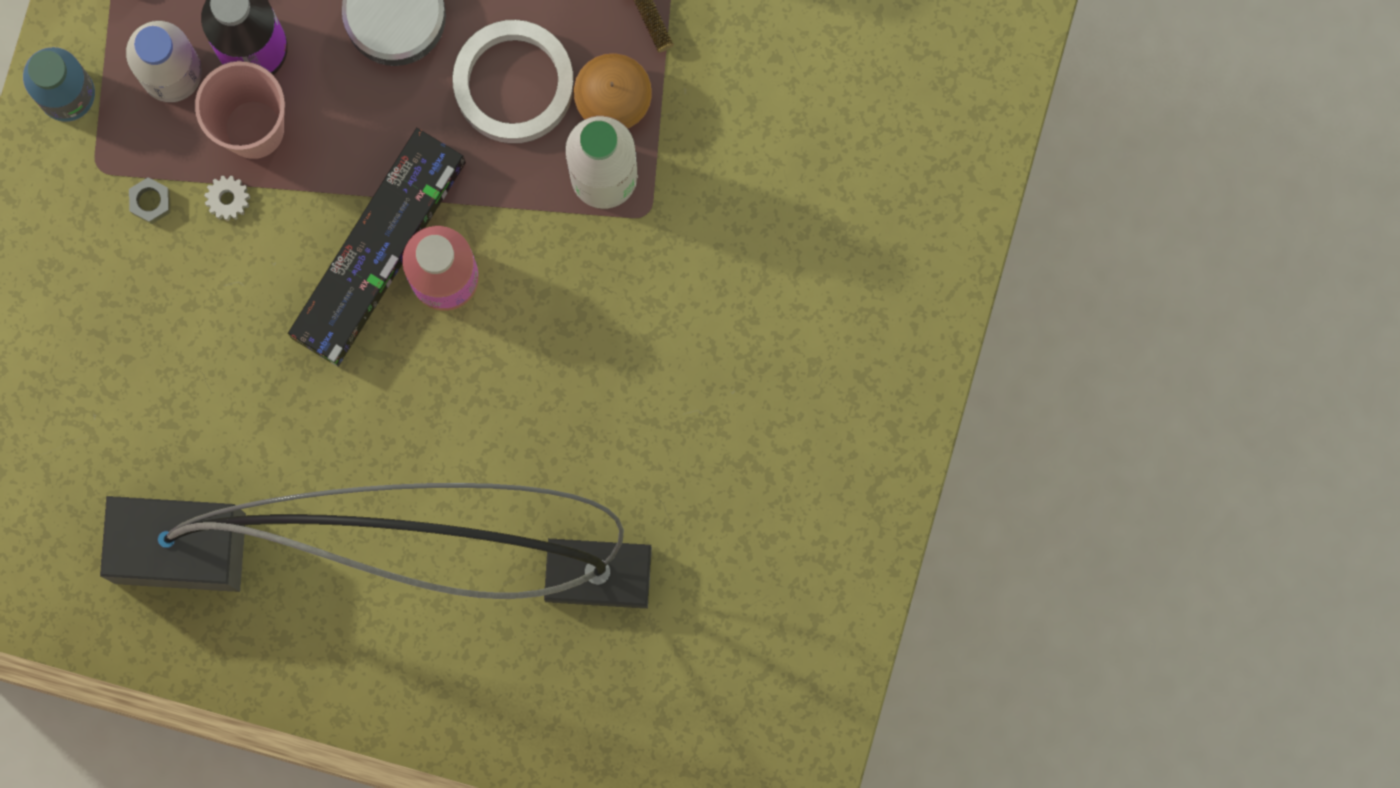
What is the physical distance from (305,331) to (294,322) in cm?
1.2

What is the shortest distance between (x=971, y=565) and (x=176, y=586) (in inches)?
41.10

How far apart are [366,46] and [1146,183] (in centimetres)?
107.0

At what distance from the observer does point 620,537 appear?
338.9 centimetres

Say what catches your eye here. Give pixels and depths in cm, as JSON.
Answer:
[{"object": "bottle", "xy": [602, 162], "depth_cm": 337.4}, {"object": "cup", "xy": [242, 109], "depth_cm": 352.8}]

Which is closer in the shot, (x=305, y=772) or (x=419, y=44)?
(x=419, y=44)

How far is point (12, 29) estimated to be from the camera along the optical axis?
430.3 cm

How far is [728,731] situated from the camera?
347.1 centimetres

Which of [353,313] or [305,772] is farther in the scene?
[305,772]

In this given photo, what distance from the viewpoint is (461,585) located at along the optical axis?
348.6cm

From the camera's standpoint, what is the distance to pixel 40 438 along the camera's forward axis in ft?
11.487

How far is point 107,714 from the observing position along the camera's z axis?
4.220m

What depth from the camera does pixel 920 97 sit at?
3.533 meters

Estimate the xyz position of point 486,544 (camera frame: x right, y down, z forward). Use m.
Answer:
(-0.177, 0.125, 3.490)

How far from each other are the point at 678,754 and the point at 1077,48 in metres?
1.127

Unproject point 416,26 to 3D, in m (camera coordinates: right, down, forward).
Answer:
(-0.236, -0.306, 3.504)

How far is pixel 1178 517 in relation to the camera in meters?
4.241
